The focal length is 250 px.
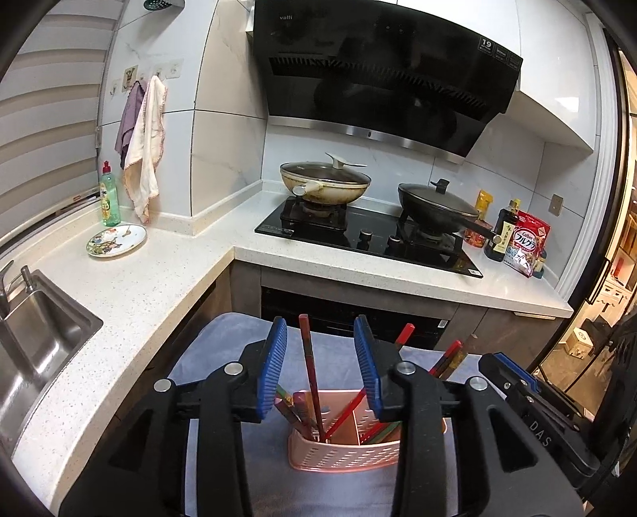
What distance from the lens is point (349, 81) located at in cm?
73.5

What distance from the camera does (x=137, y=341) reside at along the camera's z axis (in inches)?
12.02

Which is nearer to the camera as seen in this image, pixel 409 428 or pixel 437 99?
pixel 409 428

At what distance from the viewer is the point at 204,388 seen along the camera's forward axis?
0.218ft

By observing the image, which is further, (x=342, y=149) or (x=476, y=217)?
(x=342, y=149)

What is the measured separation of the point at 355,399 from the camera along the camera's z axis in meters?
0.23

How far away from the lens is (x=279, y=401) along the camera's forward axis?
0.457 ft

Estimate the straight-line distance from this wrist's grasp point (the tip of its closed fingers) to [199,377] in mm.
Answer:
334

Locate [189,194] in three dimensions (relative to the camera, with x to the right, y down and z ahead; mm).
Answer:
(-359, -177, 592)

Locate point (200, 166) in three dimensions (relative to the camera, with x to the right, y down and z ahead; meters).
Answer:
(-0.336, -0.262, 0.602)

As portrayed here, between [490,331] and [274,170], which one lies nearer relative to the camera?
[490,331]

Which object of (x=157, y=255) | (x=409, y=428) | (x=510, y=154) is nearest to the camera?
(x=409, y=428)

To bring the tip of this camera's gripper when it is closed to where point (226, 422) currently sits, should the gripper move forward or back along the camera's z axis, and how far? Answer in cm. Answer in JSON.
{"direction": "back", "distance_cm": 7.6}

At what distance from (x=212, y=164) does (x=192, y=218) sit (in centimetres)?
18.3

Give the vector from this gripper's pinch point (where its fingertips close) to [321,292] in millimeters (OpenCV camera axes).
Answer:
(7, 59, 546)

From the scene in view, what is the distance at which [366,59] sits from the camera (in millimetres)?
578

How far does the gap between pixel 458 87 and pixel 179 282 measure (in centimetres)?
98.3

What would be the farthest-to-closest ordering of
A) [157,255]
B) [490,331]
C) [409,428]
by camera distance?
[490,331], [157,255], [409,428]

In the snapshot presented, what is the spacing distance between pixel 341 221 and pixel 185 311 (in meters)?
0.61

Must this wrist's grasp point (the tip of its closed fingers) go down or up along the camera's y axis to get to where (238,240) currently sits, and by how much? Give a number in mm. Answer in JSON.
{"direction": "up", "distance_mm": 84}

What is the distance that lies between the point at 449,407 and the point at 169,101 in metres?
0.77

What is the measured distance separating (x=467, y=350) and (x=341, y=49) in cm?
83.8

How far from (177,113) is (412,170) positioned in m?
0.97

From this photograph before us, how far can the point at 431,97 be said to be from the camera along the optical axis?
69.8 cm

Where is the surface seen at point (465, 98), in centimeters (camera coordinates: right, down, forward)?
(51.6, -56.6, 61.1)

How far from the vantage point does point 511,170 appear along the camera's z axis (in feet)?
3.02

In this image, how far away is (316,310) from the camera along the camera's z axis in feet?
2.35
